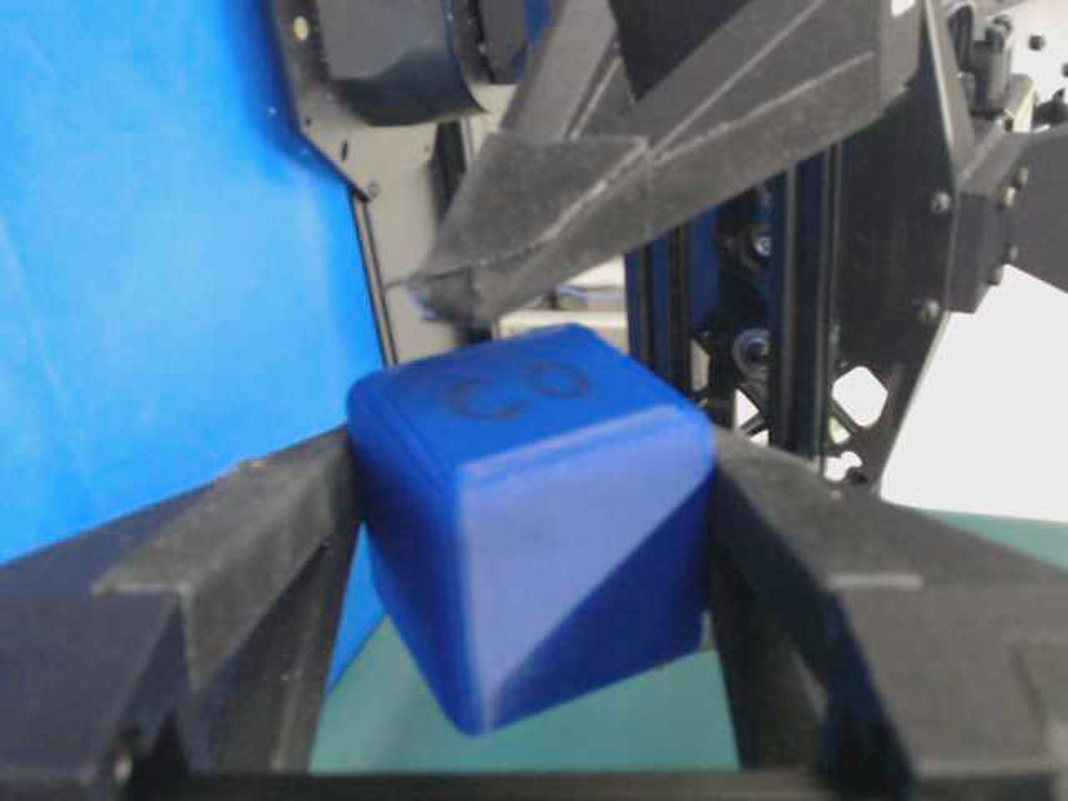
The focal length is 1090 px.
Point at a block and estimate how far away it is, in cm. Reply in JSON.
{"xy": [536, 471], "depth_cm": 13.0}
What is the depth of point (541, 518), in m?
0.13
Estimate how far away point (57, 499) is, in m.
0.44
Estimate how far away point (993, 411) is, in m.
2.05
